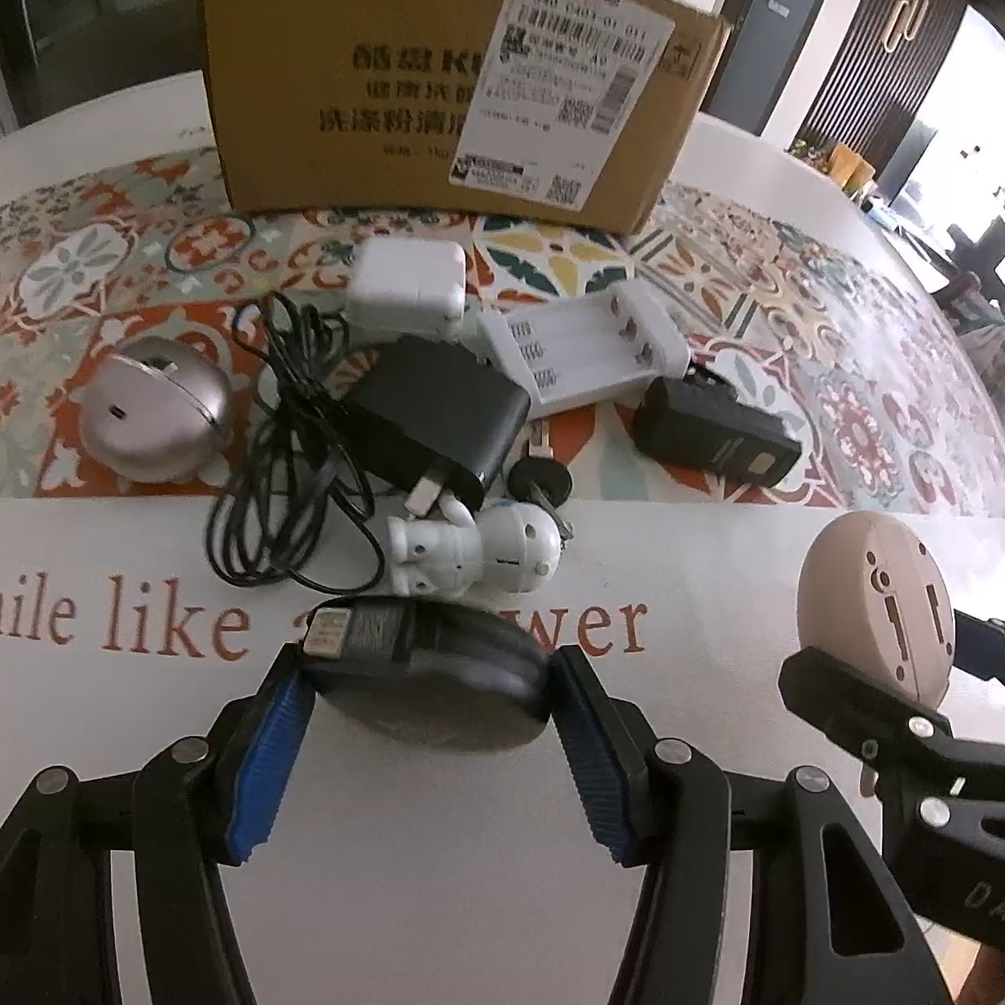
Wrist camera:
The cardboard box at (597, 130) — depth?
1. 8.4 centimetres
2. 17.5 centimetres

2

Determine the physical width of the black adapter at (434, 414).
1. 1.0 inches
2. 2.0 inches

2

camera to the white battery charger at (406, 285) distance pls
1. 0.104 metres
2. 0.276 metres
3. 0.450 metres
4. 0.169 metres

4

